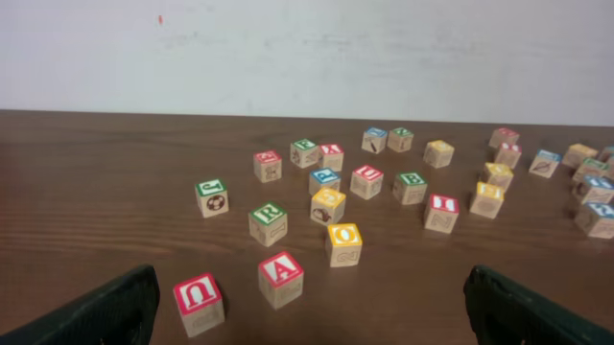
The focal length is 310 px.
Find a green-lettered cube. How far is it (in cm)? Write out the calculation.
Pixel: (212, 193)
Edges: (208, 181), (216, 215)
Size in pixels = √((216 - 208)² + (215 - 181)²) = 35 px
Physical size ≈ 4.0 cm
Distance = focal length · physical size / size in pixels = 310 · 4.0 / 35 = 35.4 cm
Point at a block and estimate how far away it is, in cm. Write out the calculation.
Pixel: (197, 293)
Edges: (190, 280), (209, 328)
Size in pixels = √((209 - 190)² + (328 - 280)²) = 52 px
Physical size ≈ 4.1 cm
Distance = focal length · physical size / size in pixels = 310 · 4.1 / 52 = 24.4 cm
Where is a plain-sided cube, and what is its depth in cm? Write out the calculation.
Pixel: (267, 217)
Edges: (251, 235), (285, 212)
Size in pixels = √((285 - 251)² + (235 - 212)²) = 41 px
Physical size ≈ 4.6 cm
Distance = focal length · physical size / size in pixels = 310 · 4.6 / 41 = 34.8 cm
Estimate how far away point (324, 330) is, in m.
0.254
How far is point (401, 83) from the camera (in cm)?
59.7
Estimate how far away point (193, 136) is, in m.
0.526
